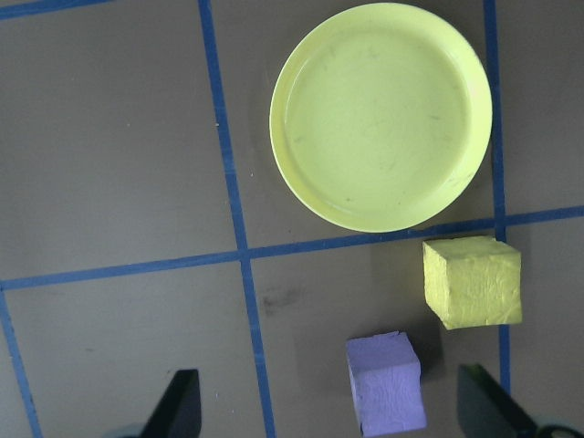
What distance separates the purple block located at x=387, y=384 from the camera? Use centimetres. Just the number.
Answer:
35.4
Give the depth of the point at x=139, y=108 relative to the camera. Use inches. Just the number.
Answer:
14.6
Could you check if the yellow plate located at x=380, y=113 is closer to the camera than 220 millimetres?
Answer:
no
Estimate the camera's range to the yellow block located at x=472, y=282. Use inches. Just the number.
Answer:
13.2
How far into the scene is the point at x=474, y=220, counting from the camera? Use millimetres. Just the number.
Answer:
385
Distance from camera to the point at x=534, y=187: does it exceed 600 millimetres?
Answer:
no
